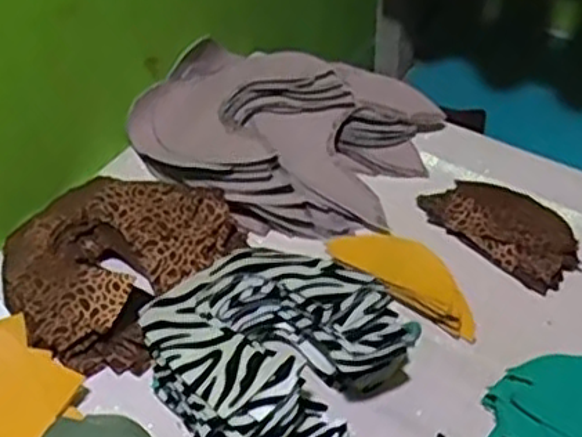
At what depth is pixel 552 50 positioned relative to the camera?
3.894 ft

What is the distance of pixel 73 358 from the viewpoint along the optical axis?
0.636 m

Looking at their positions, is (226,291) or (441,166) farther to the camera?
(441,166)

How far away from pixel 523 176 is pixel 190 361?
0.363 meters

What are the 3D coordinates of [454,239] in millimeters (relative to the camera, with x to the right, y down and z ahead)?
(141, 19, 719)

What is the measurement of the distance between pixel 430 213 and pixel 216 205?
0.617 ft

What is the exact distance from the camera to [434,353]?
0.641 metres

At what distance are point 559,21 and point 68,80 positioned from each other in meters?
0.716

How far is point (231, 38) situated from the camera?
92.9 centimetres

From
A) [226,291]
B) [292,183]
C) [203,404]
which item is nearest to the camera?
[203,404]

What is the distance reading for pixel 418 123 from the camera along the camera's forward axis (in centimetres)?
79.0

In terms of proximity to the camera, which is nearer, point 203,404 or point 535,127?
point 203,404

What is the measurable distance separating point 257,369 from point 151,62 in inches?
14.67

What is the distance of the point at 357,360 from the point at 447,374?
9.4 cm

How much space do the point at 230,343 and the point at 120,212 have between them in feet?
0.643

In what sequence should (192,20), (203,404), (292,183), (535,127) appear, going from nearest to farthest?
(203,404), (292,183), (192,20), (535,127)

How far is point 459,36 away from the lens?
1253 millimetres

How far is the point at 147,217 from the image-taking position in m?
0.714

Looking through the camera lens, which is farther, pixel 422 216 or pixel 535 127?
pixel 535 127

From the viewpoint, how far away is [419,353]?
2.105 ft

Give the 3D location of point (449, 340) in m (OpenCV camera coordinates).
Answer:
(0.124, 0.095, 0.647)

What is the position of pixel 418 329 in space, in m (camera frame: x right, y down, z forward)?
(0.097, 0.085, 0.635)

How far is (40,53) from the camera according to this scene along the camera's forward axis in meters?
0.688
